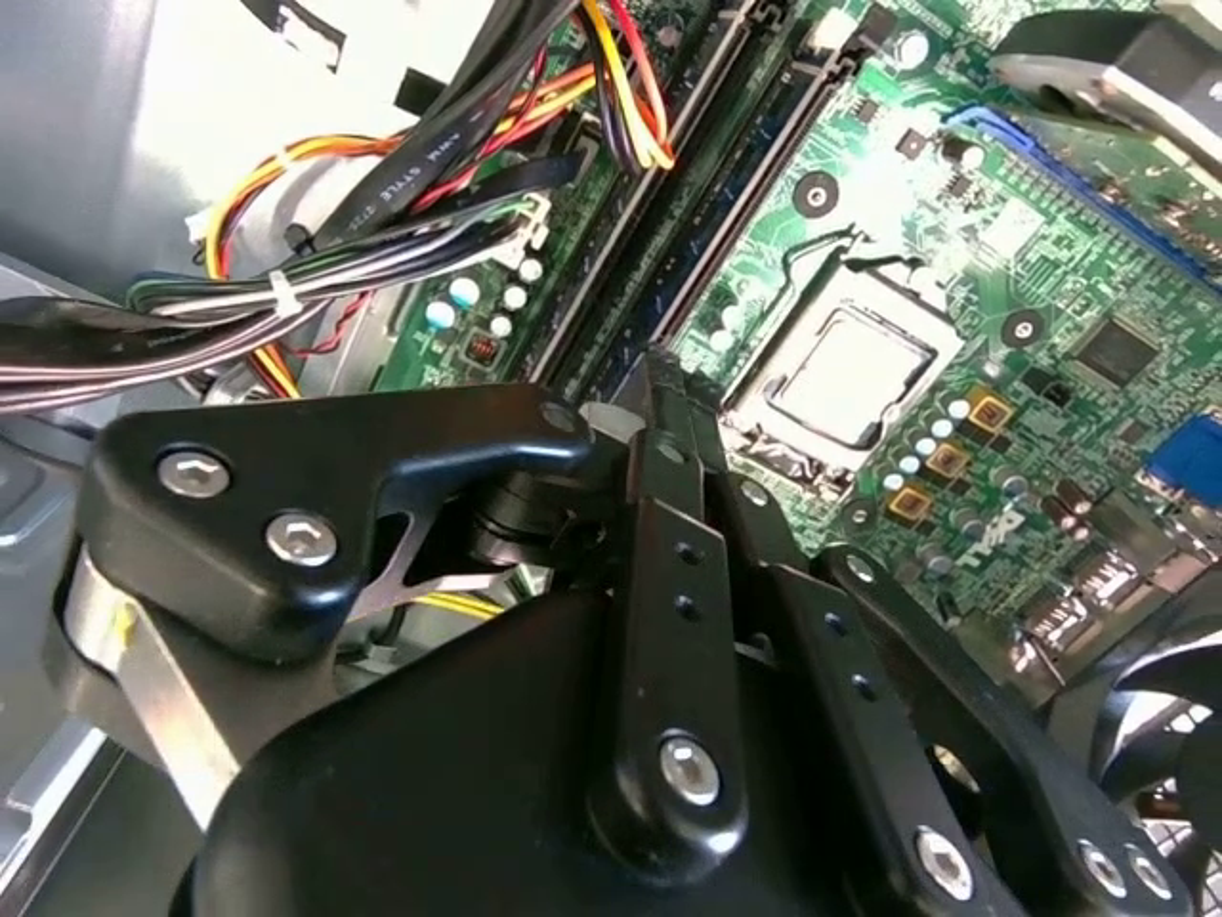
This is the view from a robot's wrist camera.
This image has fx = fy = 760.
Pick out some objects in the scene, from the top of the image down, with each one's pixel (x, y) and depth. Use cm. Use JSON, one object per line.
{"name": "green motherboard", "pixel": [955, 327], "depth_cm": 21.2}
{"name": "silver computer processor", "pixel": [850, 360], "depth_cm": 21.4}
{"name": "blue connector", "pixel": [1188, 461], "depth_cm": 23.1}
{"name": "black cooling fan", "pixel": [1169, 770], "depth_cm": 19.2}

